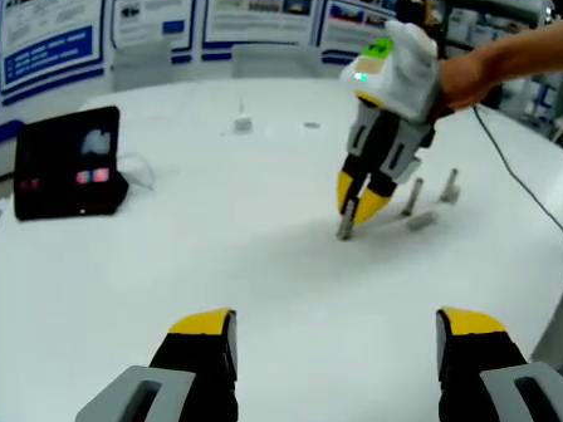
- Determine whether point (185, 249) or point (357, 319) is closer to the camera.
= point (357, 319)
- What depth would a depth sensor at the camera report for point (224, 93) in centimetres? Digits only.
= 80
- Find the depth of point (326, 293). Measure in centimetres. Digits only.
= 25
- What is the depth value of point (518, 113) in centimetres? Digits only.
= 150
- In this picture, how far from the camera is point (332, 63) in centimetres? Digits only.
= 222
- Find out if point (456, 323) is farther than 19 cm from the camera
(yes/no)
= No.
